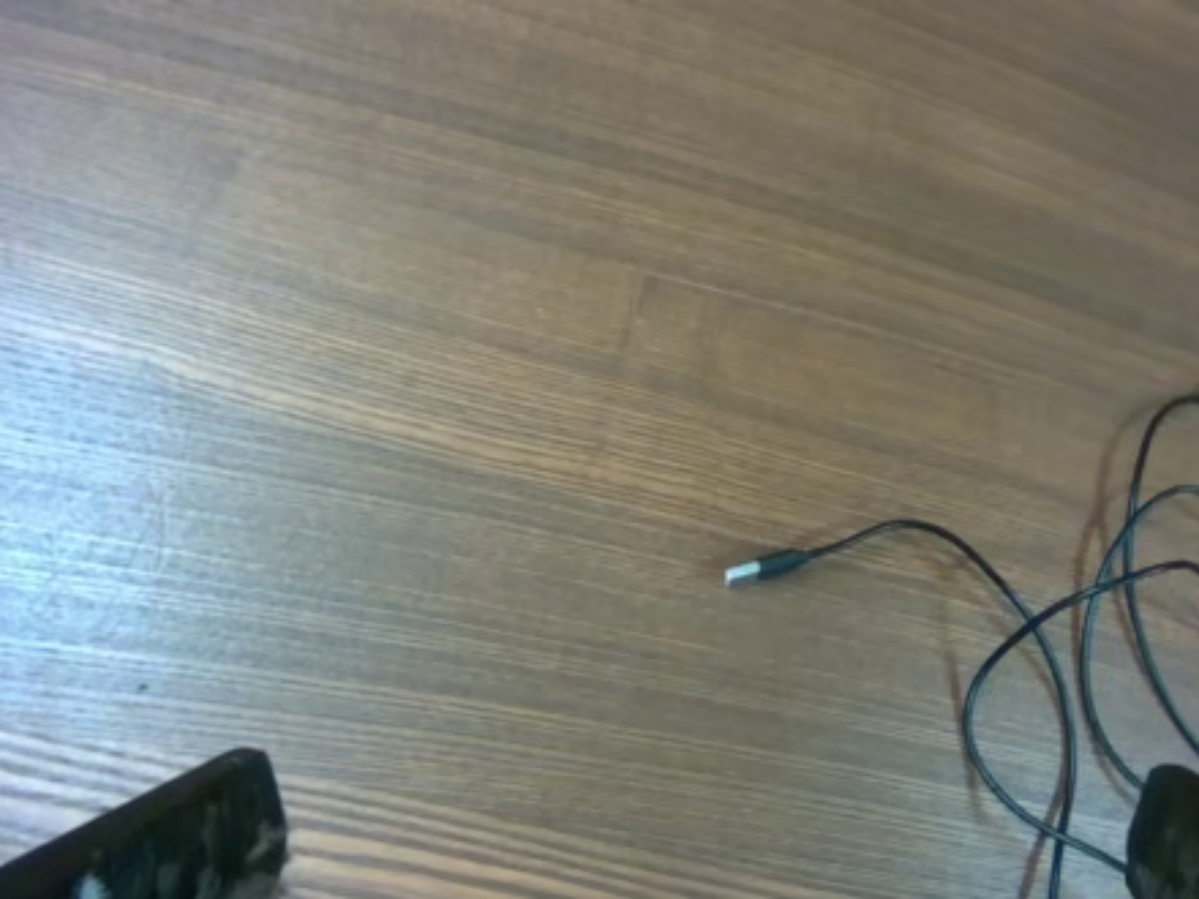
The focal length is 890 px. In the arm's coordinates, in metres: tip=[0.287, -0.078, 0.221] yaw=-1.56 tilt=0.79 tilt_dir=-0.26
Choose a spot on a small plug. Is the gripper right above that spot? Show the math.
Small plug: at (780, 562)
Where the gripper would land: (541, 777)
Gap right in the image ≈ 0.089 m
Gap up in the image ≈ 0.083 m
Image right, in the arm's axes = (cos(yaw), sin(yaw)) = (cos(-1.56), sin(-1.56)) = (0.011, -1.000)
Image up, in the arm's axes = (-sin(yaw), cos(yaw)) = (1.000, 0.011)
Move = gap right * image right + gap up * image up = 0.089 * (0.011, -1.000) + 0.083 * (1.000, 0.011) = (0.084, -0.088) m
Target = tip + move = (0.287, -0.078) + (0.084, -0.088) = (0.371, -0.166) m
Length of the move = sqrt(0.084^2 + (-0.088)^2) = 0.122 m
Lined up (within 0.02 m)? 0.122 >= 0.02, so no
